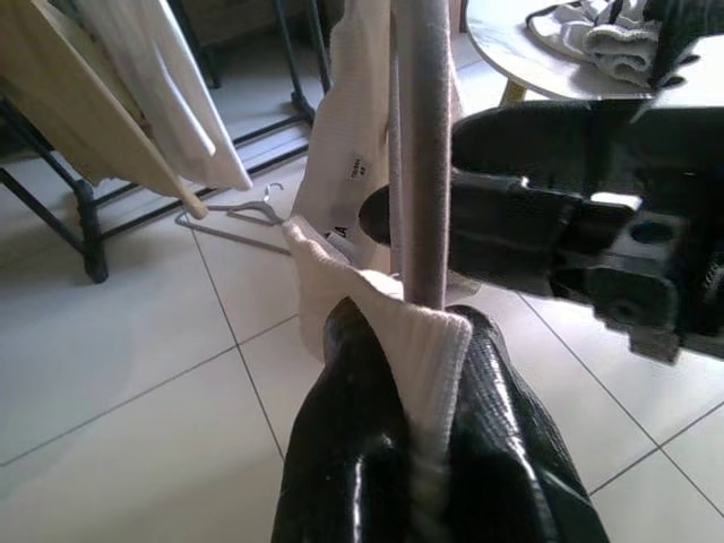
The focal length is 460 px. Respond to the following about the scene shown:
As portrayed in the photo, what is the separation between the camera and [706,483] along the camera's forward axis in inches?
28.91

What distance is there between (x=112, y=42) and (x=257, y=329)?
561 mm

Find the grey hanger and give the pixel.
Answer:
(425, 147)

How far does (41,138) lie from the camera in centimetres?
113.9

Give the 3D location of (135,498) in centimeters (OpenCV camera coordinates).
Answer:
(-40.4, 40.3, 80.2)

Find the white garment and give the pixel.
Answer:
(359,166)

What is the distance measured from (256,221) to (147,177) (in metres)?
0.285

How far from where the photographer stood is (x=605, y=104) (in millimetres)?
113

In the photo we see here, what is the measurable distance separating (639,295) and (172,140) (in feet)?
3.019

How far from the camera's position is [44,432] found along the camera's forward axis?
876mm

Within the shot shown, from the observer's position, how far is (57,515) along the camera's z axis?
2.628ft

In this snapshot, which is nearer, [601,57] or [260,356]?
[601,57]

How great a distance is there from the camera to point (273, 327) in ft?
3.111

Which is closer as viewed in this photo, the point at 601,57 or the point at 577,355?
the point at 601,57

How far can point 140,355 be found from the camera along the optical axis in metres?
0.942

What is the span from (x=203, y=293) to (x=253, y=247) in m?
0.157

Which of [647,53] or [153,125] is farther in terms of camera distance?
[153,125]

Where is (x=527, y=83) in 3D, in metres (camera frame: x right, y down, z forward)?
(0.219, -0.251, 0.618)

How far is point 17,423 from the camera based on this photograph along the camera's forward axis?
0.892 metres
